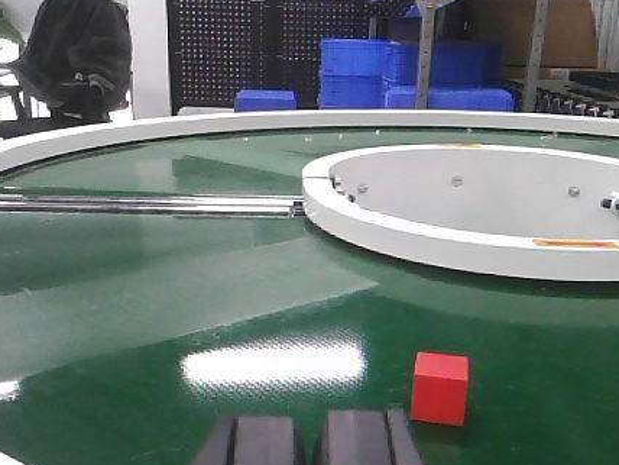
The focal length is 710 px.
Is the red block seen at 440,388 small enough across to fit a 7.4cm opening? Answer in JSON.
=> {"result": true}
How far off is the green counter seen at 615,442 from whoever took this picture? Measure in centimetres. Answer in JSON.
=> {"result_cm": 46.1}
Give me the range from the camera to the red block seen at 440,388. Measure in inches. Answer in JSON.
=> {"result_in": 18.4}
